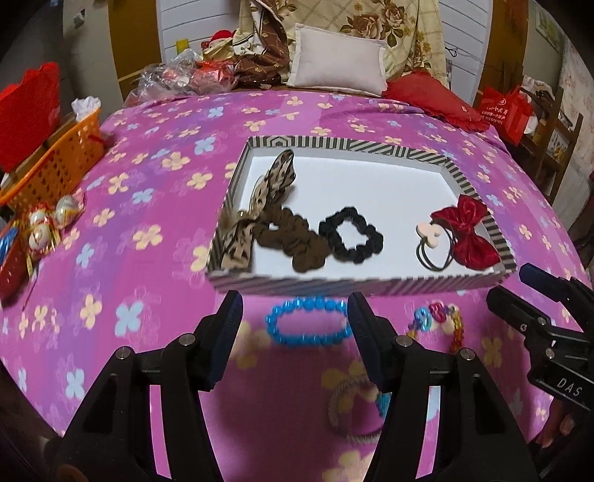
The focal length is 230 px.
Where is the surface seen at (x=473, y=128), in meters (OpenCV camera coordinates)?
(0.617, -0.395, 0.528)

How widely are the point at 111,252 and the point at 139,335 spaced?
0.408ft

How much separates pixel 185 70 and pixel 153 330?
98.5cm

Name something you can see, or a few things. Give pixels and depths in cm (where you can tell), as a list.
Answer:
- blurred pale ring (353, 412)
- black scrunchie (351, 235): 23.9 cm
- leopard bow (275, 182): 23.4 cm
- striped tray (334, 143): 31.1 cm
- red bow (470, 232): 22.3 cm
- blue bracelet (308, 321)

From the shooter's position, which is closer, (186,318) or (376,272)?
(186,318)

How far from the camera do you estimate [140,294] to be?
18.9cm

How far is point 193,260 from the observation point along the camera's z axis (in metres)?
0.218

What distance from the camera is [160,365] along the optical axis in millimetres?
65

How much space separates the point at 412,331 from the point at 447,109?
0.784 metres

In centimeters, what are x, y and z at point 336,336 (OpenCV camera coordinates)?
(3.5, 7.6, 17.3)

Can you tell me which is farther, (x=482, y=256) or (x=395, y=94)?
(x=395, y=94)

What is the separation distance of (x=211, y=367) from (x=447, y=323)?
212 mm

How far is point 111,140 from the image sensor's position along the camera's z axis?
41.7 cm

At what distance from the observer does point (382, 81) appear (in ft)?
2.382

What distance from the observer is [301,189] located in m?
0.284

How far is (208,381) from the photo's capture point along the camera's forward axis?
0.206ft

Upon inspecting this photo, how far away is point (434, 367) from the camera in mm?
64

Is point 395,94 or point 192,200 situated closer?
point 192,200
